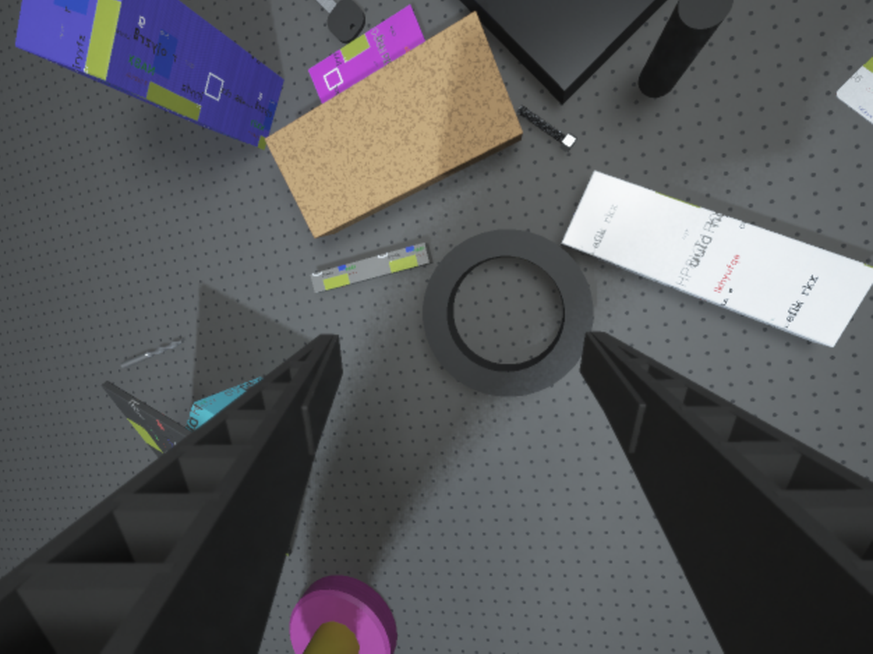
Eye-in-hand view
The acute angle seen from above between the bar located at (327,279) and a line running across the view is 14°.
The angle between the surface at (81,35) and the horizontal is 0°.
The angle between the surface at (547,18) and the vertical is 90°.
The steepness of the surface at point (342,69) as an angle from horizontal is 0°.
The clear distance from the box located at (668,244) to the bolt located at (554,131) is 22 mm.
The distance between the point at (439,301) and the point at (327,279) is 91 mm.
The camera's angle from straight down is 15°.
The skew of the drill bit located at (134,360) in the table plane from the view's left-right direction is 21°.
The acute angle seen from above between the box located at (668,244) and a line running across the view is 22°.
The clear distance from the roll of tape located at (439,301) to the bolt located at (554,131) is 56 mm.
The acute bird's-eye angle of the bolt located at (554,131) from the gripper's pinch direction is 37°.
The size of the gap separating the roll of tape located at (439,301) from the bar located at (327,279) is 8 mm.
